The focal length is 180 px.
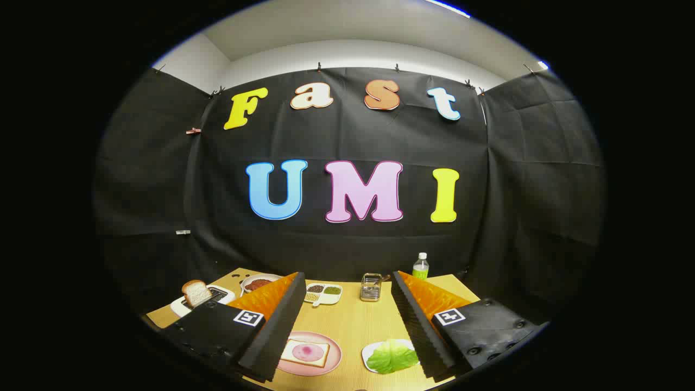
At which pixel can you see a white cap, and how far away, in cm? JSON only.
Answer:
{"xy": [423, 256], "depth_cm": 59.5}

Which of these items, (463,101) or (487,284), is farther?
(463,101)

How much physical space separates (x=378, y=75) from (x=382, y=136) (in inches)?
19.94

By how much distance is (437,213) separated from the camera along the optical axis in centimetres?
82.7

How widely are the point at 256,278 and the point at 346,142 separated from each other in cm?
86.4

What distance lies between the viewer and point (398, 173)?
81.1 centimetres

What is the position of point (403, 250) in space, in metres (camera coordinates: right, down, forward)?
(0.252, 0.266, 0.824)

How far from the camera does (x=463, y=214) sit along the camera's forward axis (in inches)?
32.70

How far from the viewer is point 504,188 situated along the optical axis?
0.72m

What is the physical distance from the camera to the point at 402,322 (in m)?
0.43

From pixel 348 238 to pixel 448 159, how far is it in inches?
27.22

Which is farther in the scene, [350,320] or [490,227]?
[490,227]

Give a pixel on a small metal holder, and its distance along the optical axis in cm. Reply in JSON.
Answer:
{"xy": [372, 287], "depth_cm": 59.2}

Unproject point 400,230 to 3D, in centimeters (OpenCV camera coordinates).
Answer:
(23.0, 15.2, 82.4)

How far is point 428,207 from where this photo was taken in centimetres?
82.4

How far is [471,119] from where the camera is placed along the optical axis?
805 mm

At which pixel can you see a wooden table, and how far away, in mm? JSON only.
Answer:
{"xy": [353, 326], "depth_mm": 427}

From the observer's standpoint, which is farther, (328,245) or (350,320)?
(328,245)

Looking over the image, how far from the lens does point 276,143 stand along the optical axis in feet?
2.64

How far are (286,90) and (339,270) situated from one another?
118.6 centimetres
